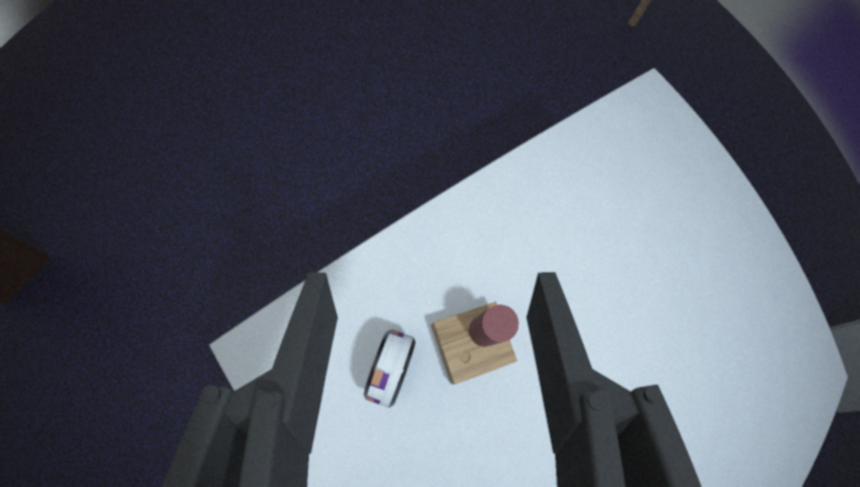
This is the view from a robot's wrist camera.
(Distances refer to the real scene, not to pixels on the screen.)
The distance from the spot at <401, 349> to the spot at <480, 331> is 8.3 centimetres.
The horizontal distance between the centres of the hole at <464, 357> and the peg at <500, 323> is 4.0 centimetres.
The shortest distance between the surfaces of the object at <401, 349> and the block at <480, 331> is 2.8 centimetres.
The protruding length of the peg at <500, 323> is 6.9 centimetres.
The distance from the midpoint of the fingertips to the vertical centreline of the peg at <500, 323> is 10.0 centimetres.
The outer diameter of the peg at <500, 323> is 3.9 centimetres.
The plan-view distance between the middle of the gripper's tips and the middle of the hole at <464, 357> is 7.3 centimetres.
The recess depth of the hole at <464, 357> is 0.3 centimetres.
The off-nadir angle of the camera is 20 deg.
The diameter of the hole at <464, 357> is 1.4 centimetres.
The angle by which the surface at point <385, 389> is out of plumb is 59 deg.
